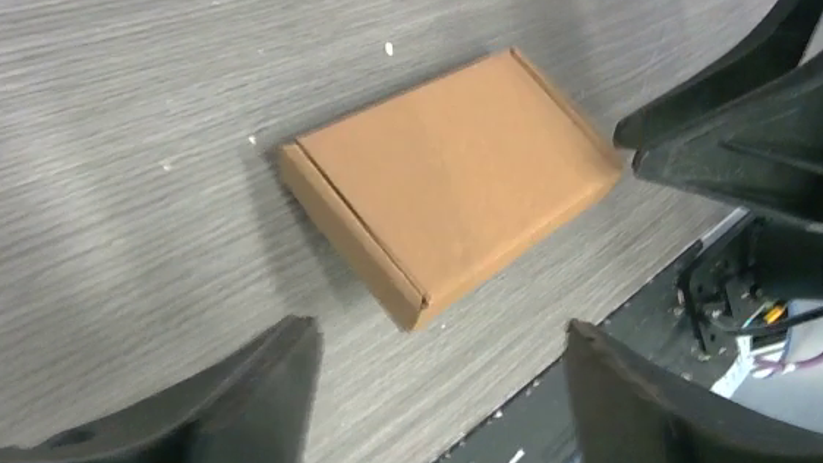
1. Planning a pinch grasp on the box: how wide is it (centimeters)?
8.5
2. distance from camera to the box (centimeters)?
23.0
